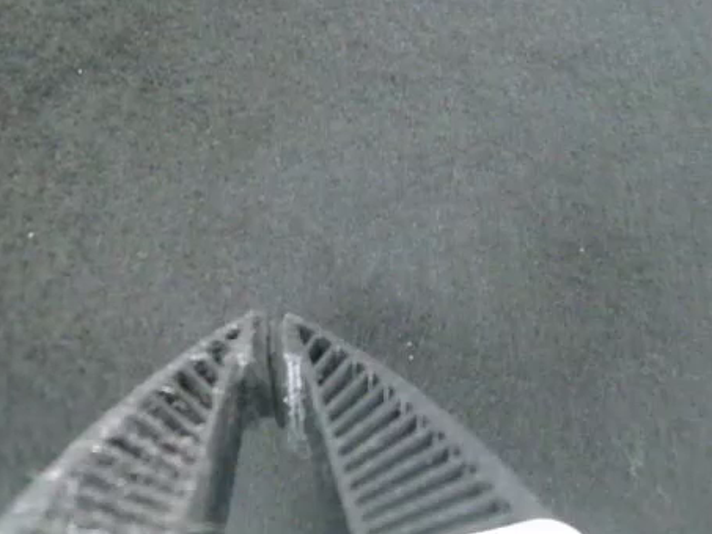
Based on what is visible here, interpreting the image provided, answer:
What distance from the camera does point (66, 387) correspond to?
16.1 cm

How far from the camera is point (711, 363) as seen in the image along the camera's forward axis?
19.7cm

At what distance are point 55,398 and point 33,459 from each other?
0.53 inches

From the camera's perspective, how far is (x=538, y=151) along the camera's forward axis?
0.675 feet

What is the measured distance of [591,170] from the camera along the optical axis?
0.680 feet

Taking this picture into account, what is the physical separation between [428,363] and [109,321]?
0.08m

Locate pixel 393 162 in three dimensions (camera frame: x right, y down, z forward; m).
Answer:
(0.010, -0.029, 0.195)

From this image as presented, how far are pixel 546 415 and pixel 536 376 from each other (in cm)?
1.0

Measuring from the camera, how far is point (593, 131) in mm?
212

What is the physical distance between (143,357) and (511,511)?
0.10 meters

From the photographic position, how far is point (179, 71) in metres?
0.19

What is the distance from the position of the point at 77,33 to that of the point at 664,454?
18.9 centimetres

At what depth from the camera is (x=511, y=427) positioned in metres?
0.18

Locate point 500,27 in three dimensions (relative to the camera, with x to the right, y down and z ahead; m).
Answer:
(0.044, -0.074, 0.216)

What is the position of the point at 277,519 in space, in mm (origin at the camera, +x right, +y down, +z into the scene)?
(-17, 55, 155)

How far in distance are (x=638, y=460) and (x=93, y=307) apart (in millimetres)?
141

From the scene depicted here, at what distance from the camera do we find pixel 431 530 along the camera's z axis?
0.291ft

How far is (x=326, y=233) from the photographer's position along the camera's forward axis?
0.18 metres
